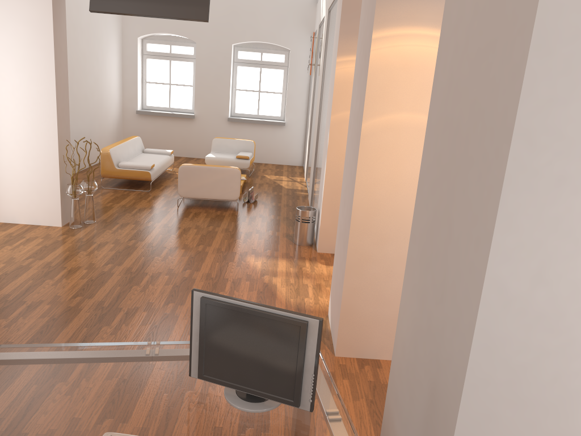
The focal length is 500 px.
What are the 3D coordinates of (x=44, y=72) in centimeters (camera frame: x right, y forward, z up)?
(-279, 571, 165)

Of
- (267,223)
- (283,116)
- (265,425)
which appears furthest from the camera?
(283,116)

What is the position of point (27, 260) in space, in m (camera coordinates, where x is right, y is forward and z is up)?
(-2.66, 5.09, -0.43)

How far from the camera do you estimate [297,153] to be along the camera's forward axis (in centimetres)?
1193

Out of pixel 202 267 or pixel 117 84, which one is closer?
pixel 202 267

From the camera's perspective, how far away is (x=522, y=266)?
3.96 feet

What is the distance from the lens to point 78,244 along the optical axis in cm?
563

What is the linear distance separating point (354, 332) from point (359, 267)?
51cm

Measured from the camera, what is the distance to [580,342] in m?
1.26

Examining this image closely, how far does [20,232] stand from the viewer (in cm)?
588

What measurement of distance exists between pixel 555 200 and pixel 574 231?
0.09 metres

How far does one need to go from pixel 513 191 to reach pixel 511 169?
0.05m

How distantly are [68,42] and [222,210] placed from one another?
411 centimetres

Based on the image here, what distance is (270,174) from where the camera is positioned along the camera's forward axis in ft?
35.0

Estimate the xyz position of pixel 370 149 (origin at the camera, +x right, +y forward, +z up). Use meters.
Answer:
(0.53, 3.36, 0.46)

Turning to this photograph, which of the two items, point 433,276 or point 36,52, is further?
point 36,52

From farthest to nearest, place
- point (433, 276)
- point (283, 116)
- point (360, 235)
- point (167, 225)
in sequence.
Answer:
point (283, 116)
point (167, 225)
point (360, 235)
point (433, 276)

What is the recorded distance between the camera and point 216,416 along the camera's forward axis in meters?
1.86

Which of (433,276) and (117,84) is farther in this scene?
(117,84)

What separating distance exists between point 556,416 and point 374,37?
249 centimetres

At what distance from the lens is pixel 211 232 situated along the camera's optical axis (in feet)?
21.2

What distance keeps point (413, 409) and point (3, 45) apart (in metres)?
5.94

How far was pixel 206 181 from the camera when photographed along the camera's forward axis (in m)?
7.39
